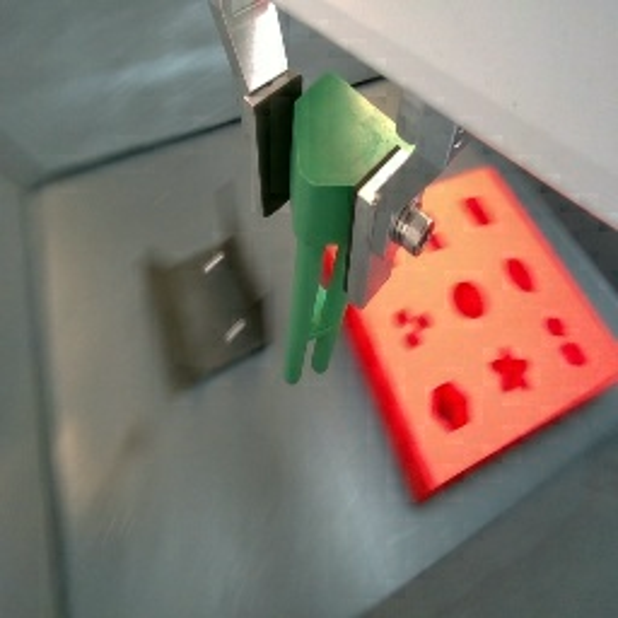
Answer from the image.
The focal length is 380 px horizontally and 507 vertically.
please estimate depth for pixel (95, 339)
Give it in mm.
I'd estimate 406 millimeters.
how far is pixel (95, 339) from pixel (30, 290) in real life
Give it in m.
Estimated: 0.09 meters.
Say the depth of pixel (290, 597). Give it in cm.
Maybe 31 centimeters.
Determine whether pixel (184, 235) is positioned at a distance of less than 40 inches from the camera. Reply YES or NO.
YES
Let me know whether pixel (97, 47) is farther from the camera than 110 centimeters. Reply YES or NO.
NO
